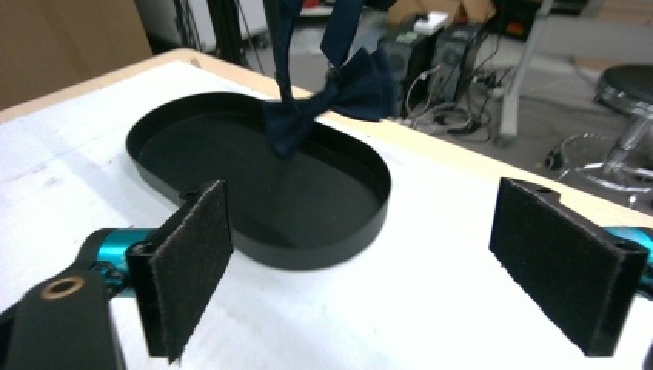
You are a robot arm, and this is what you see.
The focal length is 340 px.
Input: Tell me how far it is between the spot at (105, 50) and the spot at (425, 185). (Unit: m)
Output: Close to 1.843 metres.
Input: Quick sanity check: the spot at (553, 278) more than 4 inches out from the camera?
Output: No
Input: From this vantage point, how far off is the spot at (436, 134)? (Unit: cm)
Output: Its depth is about 156.6 centimetres.
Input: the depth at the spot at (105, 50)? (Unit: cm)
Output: Close to 160.4 centimetres.
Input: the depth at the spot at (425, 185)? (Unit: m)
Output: 0.329 metres or so.
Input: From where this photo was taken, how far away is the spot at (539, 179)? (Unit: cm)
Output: Looks like 35.9 centimetres.
